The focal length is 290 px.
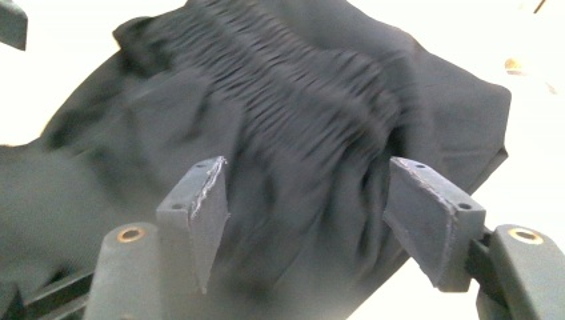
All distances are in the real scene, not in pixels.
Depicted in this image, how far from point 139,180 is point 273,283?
0.319ft

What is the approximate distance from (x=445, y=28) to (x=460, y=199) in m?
0.254

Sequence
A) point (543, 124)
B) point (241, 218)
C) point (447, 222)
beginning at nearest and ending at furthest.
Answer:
point (447, 222) → point (241, 218) → point (543, 124)

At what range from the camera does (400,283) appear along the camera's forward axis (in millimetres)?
136

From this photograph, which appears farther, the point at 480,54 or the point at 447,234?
the point at 480,54

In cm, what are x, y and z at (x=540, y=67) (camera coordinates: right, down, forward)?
(20.5, -7.3, 22.9)

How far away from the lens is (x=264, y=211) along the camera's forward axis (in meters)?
0.143

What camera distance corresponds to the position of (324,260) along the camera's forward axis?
131 millimetres

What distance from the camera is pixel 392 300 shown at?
0.435 ft

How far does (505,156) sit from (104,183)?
0.242m

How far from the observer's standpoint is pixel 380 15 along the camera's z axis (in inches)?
10.97

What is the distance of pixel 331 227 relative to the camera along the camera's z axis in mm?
139

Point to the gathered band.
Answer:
(300, 86)

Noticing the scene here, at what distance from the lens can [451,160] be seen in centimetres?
16.4

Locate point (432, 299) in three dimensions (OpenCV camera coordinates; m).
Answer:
(0.073, 0.068, 0.139)

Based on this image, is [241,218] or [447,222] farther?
[241,218]

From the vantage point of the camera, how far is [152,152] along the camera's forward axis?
16.6cm

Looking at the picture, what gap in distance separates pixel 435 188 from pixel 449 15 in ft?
0.897
